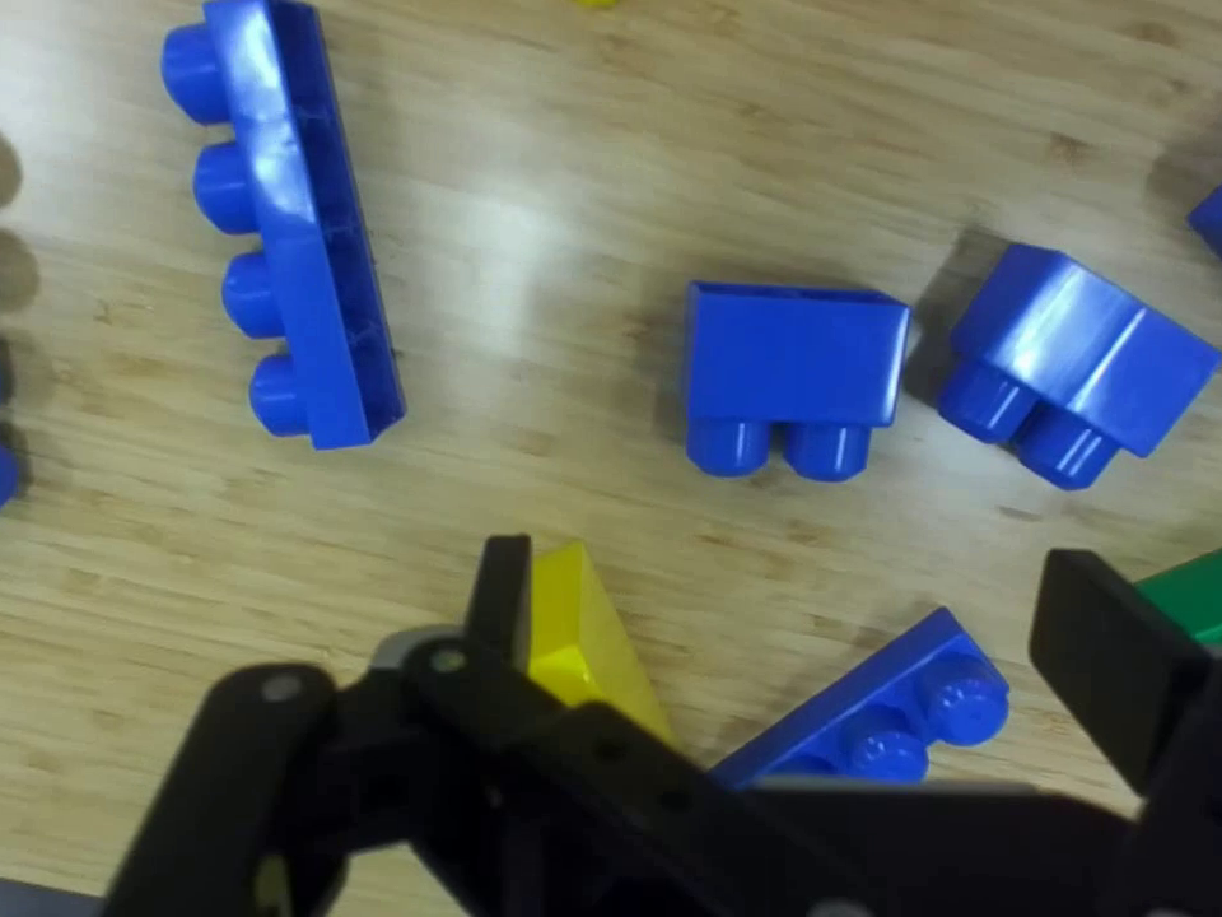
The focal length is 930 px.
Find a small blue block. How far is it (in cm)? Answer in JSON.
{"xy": [794, 352], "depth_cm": 27.6}
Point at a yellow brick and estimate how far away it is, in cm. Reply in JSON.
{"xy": [586, 666], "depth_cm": 26.6}
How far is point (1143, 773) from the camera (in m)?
0.130
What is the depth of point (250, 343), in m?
0.307
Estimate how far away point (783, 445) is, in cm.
31.9
